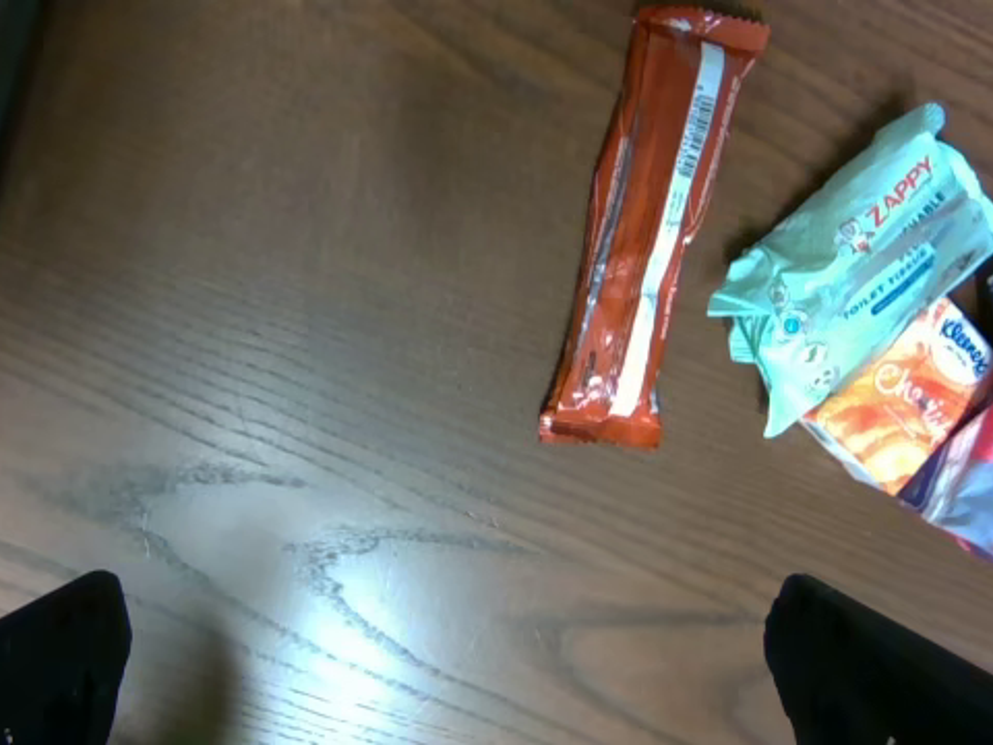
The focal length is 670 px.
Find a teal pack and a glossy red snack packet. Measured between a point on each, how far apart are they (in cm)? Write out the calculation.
Teal pack: pixel (888, 236), depth ≈ 25.3 cm
Glossy red snack packet: pixel (696, 48), depth ≈ 25.3 cm
Gap across the image ≈ 10.2 cm
Depth gap = 25.3 − 25.3 = 0.0 cm
Distance = √(gap across the image² + depth gap²) = √(10.2² + 0.0²) = 10.2 cm
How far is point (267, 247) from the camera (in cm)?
27.2
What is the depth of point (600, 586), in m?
0.312
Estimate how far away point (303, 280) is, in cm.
27.5
